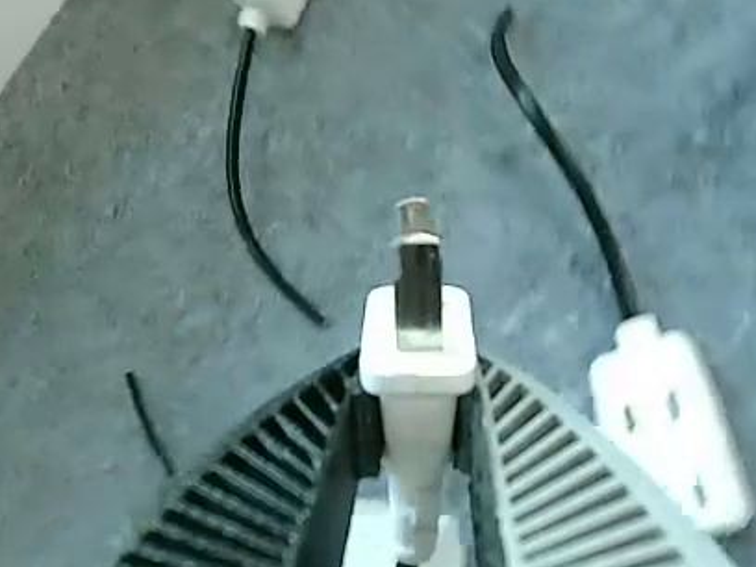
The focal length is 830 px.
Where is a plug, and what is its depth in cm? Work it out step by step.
Location: (419, 360)
Endpoints: (362, 381), (475, 381)
Apparent size = 475 - 362 = 113 px
Actual size ≈ 1.6 cm
Depth = focal length * actual size / apparent size = 830 * 1.6 / 113 = 11.8 cm
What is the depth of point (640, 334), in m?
0.220
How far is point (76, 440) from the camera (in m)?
0.344
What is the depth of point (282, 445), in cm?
10.6
